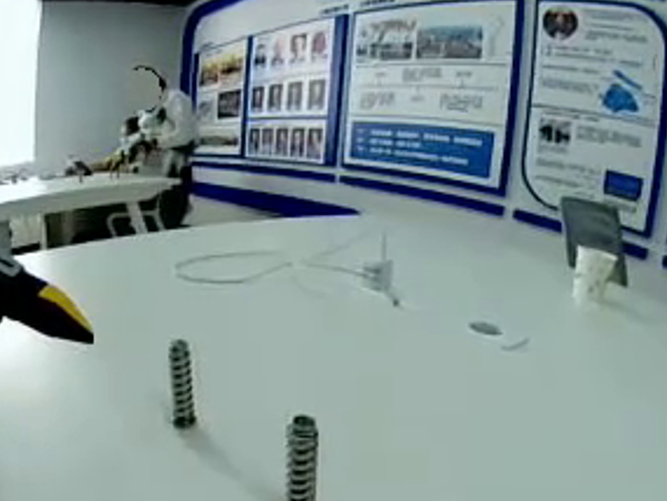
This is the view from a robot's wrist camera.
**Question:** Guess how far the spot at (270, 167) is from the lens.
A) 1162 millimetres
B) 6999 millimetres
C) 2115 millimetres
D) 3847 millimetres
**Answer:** D

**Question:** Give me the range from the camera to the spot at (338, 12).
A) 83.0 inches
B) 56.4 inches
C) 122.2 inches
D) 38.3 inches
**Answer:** C

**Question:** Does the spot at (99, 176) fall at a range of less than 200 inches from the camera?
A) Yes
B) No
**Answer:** A

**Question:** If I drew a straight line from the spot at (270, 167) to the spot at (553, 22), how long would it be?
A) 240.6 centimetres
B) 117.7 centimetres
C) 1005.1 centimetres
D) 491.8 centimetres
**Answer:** A

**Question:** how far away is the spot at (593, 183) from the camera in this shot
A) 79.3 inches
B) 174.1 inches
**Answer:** A

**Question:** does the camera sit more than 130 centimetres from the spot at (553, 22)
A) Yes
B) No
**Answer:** A

